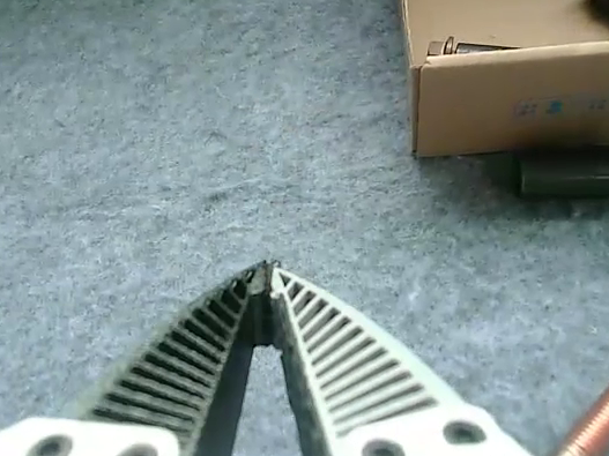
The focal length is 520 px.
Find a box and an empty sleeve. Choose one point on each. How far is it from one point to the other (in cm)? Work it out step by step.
Box: pixel (530, 91), depth: about 17.6 cm
Empty sleeve: pixel (573, 174), depth: about 17.9 cm
Offset in the image plane: about 3.2 cm
Depth offset = 17.9 - 17.6 = 0.3 cm
Straight-line distance = sqrt(offset in the image plane^2 + depth offset^2) = sqrt(3.2^2 + 0.3^2) = 3.2 cm
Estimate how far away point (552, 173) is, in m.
0.18
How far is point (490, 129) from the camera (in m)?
0.19
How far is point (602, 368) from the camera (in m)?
0.16
